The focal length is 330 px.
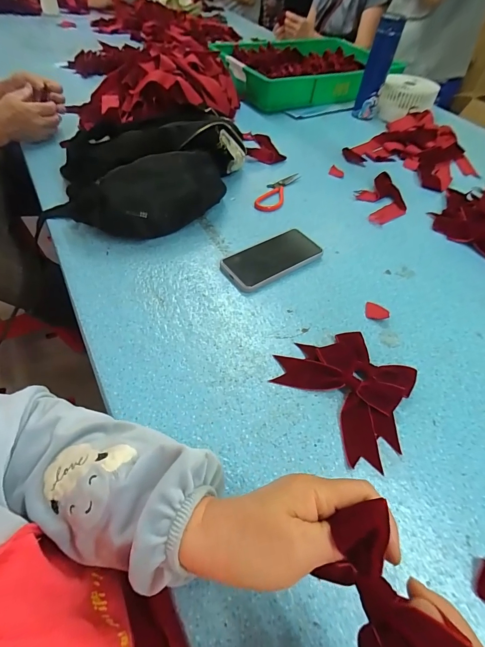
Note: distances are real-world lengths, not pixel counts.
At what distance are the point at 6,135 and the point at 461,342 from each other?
34.04 inches

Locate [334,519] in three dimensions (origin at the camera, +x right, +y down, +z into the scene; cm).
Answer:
(5.8, 12.5, 20.9)

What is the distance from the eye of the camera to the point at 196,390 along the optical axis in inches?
15.35

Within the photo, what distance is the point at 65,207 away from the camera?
53.7 cm

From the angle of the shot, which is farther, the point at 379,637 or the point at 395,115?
the point at 395,115

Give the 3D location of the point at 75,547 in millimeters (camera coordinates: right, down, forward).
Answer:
(-121, 162, 238)

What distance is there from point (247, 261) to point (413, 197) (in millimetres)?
423

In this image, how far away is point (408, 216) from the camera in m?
0.646

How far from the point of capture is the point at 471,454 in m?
0.368

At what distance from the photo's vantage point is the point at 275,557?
0.629 ft

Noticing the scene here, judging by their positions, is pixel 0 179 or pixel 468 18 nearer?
pixel 0 179

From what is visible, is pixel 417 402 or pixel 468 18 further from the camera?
pixel 468 18

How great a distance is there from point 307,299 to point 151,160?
34.0 centimetres

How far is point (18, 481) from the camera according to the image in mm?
251

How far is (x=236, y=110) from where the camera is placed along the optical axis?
905mm

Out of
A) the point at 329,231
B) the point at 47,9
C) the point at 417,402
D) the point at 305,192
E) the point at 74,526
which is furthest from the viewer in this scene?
the point at 47,9

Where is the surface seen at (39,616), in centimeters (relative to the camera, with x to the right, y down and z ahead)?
(-12.1, 17.5, 19.7)

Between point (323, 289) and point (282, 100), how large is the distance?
708mm

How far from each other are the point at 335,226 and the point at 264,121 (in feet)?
1.544

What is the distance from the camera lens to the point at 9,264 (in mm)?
675

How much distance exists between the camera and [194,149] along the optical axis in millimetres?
593

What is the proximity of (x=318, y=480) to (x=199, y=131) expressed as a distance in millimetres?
590

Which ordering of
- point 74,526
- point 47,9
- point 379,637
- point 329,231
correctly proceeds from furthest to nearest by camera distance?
1. point 47,9
2. point 329,231
3. point 74,526
4. point 379,637
